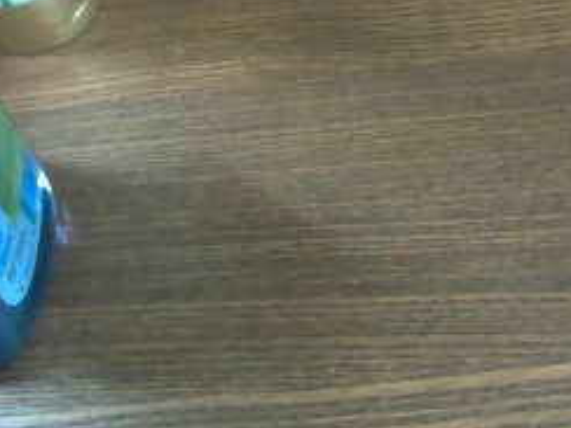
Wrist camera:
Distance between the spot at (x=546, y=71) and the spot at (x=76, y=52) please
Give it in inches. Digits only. 7.2
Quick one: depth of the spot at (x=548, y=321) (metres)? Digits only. 0.216
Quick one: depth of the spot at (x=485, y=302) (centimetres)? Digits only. 22.2
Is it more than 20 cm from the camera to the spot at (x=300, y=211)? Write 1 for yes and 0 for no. 1
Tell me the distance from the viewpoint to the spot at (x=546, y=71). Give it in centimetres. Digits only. 26.7
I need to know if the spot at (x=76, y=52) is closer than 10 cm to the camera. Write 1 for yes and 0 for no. 0
